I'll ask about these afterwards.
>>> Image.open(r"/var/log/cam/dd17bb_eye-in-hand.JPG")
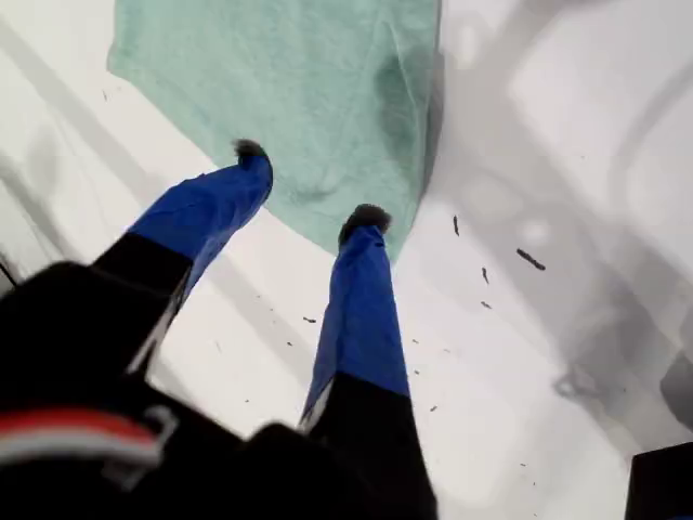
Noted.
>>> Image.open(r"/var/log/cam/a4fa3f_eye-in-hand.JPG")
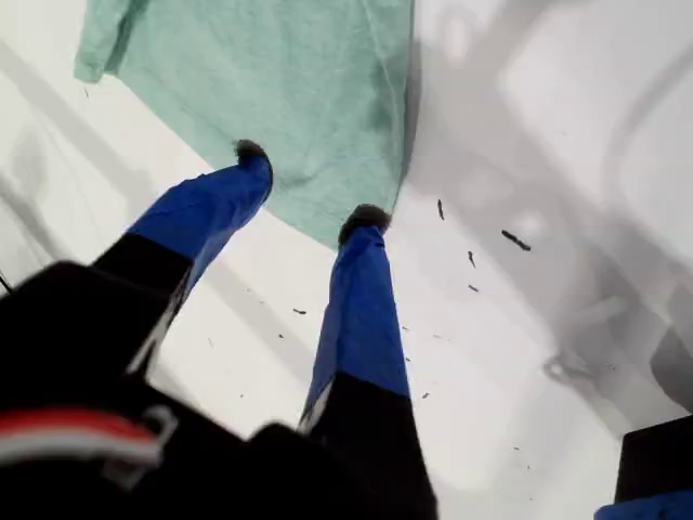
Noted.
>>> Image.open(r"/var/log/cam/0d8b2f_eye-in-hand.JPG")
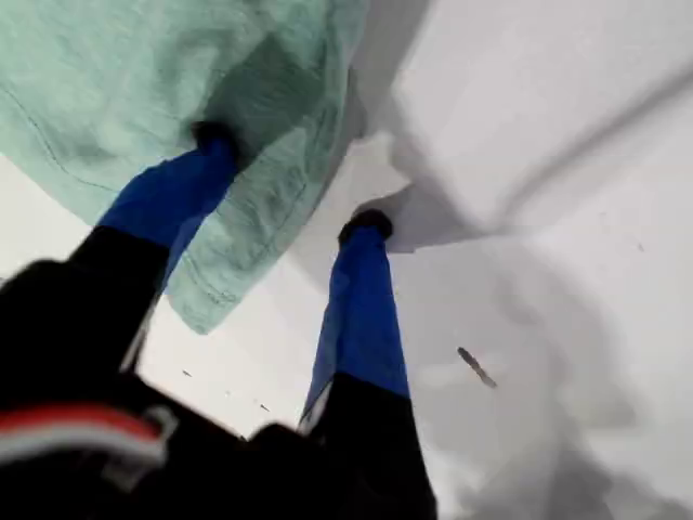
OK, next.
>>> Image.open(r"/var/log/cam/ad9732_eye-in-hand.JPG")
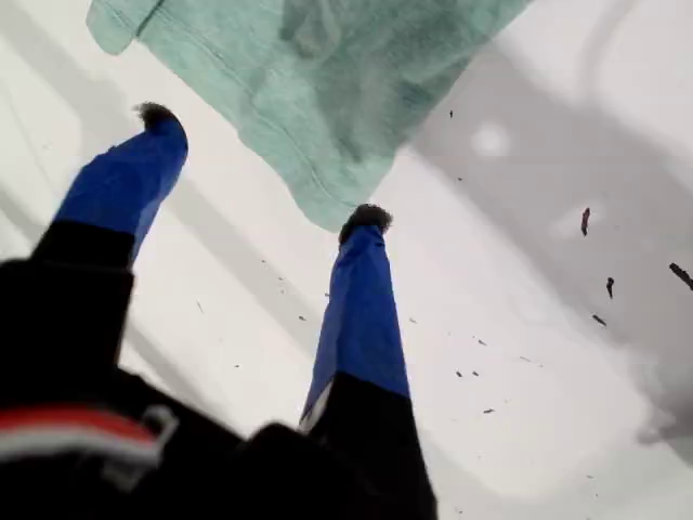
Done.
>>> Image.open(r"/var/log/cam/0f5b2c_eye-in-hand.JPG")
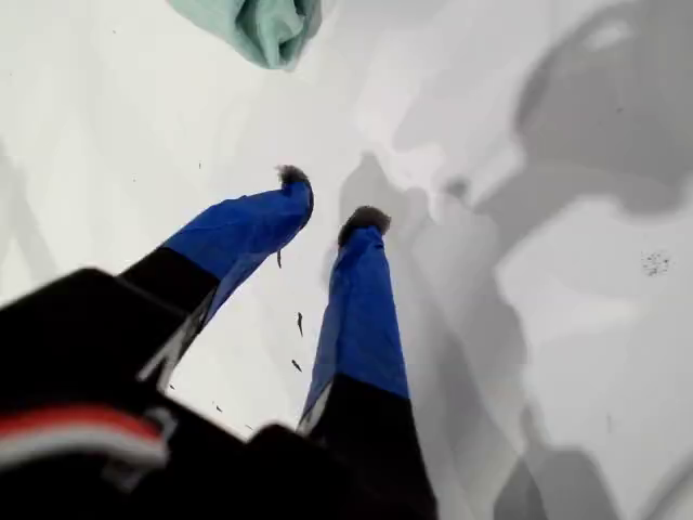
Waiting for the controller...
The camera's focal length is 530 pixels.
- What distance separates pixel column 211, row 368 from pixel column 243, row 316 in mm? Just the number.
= 32
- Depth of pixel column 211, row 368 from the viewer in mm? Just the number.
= 233
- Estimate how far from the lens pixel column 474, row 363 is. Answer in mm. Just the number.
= 168
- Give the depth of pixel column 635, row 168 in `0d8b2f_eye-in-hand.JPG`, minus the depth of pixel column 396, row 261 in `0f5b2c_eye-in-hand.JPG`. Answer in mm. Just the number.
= -62
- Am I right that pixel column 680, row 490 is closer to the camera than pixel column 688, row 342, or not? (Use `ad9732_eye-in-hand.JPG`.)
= No.
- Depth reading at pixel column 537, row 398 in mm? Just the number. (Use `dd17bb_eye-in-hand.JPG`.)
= 269
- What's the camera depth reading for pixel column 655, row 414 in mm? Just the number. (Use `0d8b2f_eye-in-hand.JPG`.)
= 156
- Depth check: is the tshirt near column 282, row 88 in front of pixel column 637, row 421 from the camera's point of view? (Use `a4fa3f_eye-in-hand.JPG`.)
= No.
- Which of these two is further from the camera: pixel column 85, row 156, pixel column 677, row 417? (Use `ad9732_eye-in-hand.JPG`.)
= pixel column 85, row 156
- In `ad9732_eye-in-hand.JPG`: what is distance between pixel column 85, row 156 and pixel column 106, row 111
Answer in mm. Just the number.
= 44
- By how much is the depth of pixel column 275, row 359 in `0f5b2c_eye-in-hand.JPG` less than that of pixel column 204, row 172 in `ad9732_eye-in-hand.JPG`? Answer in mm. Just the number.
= 62
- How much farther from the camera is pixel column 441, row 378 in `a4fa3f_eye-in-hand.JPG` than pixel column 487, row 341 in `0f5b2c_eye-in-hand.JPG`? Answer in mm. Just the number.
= 125
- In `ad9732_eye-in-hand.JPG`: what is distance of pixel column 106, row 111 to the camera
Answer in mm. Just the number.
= 285
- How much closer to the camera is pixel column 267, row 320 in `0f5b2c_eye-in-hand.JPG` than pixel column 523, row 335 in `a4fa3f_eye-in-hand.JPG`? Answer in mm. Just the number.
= 45
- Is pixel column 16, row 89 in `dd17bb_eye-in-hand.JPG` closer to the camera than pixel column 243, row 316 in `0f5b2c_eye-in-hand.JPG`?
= No.
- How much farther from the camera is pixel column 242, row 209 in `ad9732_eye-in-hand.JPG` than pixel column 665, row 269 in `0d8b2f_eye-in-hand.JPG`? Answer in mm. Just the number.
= 147
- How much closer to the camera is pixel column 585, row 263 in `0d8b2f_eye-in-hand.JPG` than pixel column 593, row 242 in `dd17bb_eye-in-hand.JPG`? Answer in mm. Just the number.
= 96
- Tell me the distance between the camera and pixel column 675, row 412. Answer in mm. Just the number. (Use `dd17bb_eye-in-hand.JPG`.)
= 234
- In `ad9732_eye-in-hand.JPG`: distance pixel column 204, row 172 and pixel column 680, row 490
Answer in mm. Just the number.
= 270
